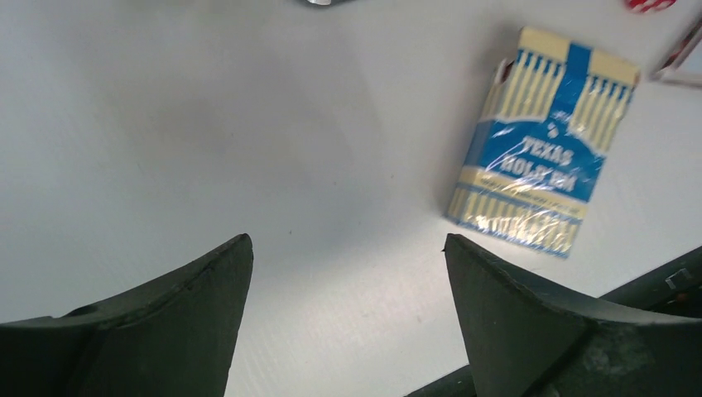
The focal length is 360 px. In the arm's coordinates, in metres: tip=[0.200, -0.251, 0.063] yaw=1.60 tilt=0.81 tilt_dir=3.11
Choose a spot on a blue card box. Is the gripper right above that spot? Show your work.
Blue card box: at (542, 158)
Going straight down, the gripper lands at: (344, 224)
Gap right in the picture ≈ 0.103 m
Gap up in the picture ≈ 0.036 m
Picture right, in the arm's axes = (cos(yaw), sin(yaw)) = (cos(1.60), sin(1.60)) = (-0.029, 1.000)
Picture up, in the arm's axes = (-sin(yaw), cos(yaw)) = (-1.000, -0.029)
Move = gap right · picture right + gap up · picture up = 0.103 · (-0.029, 1.000) + 0.036 · (-1.000, -0.029) = (-0.039, 0.102) m
Target = tip + move = (0.200, -0.251) + (-0.039, 0.102) = (0.161, -0.149) m
Distance to move = √((-0.039)² + 0.102²) = 0.109 m
Lined up (within 0.02 m)? 0.109 ≥ 0.02, so no
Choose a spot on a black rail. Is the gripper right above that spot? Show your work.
Black rail: at (654, 285)
Going straight down, the gripper lands at: (344, 224)
Gap right in the picture ≈ 0.191 m
Gap up in the picture ≈ -0.042 m
Picture right, in the arm's axes = (cos(yaw), sin(yaw)) = (cos(1.60), sin(1.60)) = (-0.029, 1.000)
Picture up, in the arm's axes = (-sin(yaw), cos(yaw)) = (-1.000, -0.029)
Move = gap right · picture right + gap up · picture up = 0.191 · (-0.029, 1.000) + (-0.042) · (-1.000, -0.029) = (0.036, 0.192) m
Target = tip + move = (0.200, -0.251) + (0.036, 0.192) = (0.236, -0.059) m
Distance to move = √(0.036² + 0.192²) = 0.195 m
Lined up (within 0.02 m)? 0.195 ≥ 0.02, so no
